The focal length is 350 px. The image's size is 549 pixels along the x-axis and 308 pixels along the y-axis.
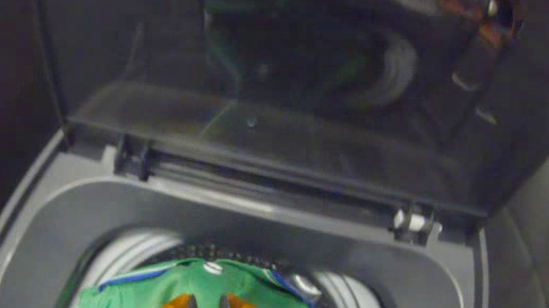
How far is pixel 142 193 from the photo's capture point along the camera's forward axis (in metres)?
0.285

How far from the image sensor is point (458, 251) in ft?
1.057

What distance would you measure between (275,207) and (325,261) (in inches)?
3.15

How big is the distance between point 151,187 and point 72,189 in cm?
7.1

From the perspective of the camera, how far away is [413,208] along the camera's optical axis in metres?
0.304

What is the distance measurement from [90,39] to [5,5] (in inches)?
4.33

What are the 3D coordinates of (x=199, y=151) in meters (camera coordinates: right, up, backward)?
(-0.064, 0.003, -0.298)

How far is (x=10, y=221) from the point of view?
235mm

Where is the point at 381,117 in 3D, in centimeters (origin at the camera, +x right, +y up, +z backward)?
(7.9, 3.1, -24.9)

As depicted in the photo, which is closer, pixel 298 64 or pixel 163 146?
pixel 298 64

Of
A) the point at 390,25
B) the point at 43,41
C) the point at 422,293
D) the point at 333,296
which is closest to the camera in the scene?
the point at 390,25

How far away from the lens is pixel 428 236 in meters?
0.306

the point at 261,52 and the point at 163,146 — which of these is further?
the point at 163,146

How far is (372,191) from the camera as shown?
0.984ft

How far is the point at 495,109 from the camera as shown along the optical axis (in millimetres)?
226

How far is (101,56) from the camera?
0.767 feet

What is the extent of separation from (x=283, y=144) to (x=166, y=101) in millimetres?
101
